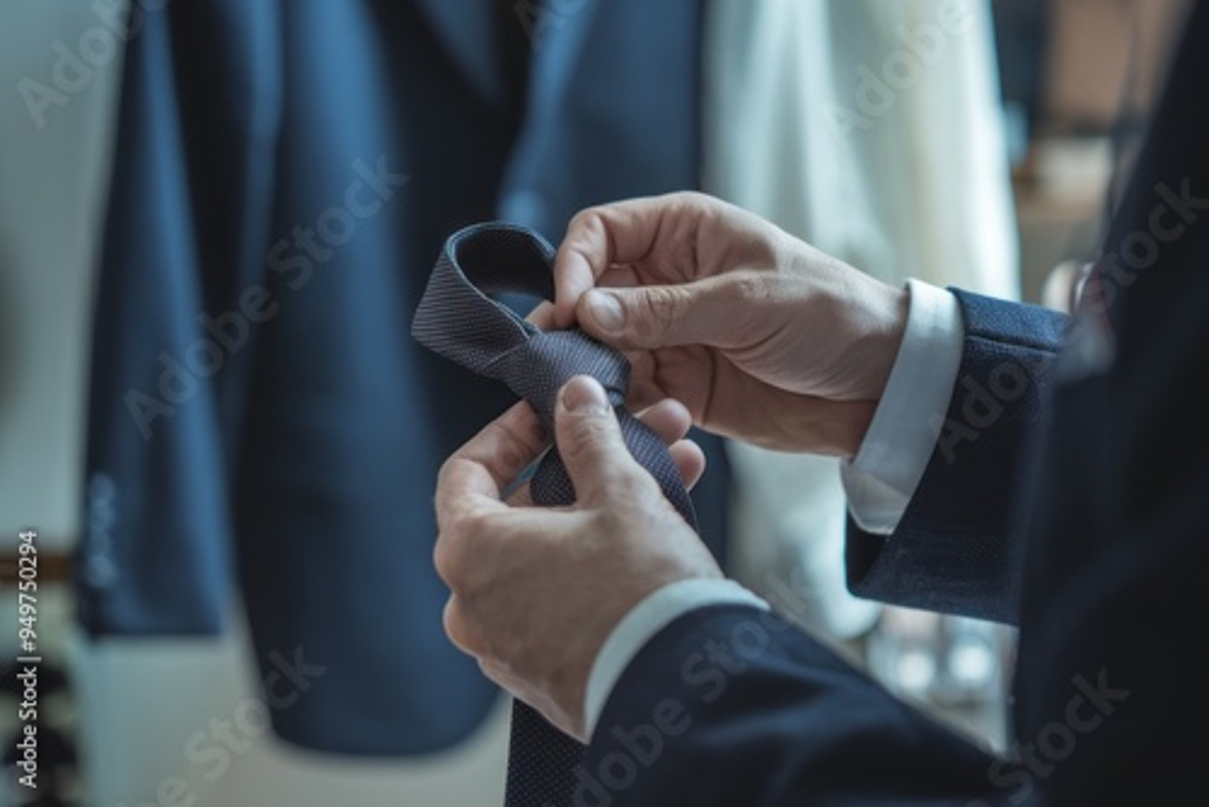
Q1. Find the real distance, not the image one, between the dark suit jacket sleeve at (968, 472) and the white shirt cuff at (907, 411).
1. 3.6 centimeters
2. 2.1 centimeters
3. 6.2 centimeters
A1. 1.

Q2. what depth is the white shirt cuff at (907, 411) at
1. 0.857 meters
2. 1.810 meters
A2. 1.

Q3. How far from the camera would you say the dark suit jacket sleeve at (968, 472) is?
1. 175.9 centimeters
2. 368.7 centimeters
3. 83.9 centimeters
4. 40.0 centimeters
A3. 3.

